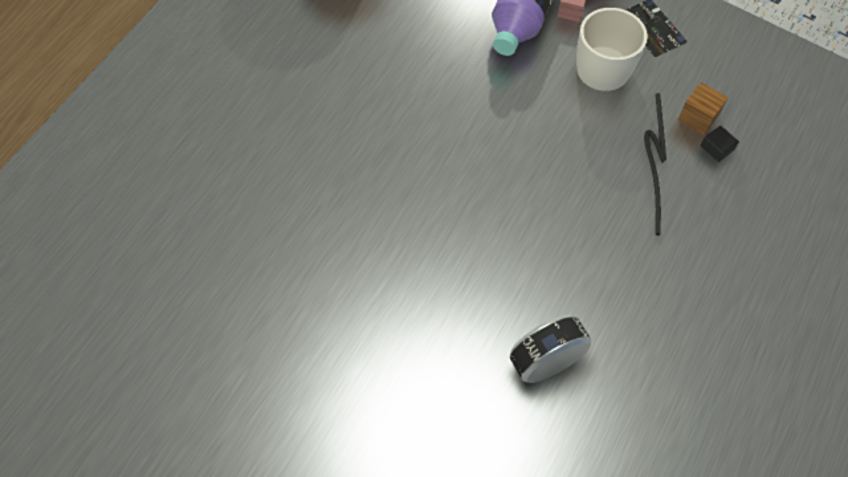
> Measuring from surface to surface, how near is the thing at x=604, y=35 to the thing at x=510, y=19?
2 in
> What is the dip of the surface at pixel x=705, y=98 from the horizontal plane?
0 deg
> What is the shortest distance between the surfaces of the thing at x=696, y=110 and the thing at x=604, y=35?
3 in
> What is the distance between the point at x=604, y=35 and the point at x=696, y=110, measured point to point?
6 in
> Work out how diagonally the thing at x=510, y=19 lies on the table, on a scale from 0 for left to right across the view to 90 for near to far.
68 deg
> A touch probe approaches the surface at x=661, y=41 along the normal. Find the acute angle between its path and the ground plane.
90 deg
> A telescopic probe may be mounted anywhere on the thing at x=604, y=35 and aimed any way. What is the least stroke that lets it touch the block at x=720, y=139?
5 in
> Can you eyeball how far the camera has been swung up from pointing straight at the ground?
28 deg
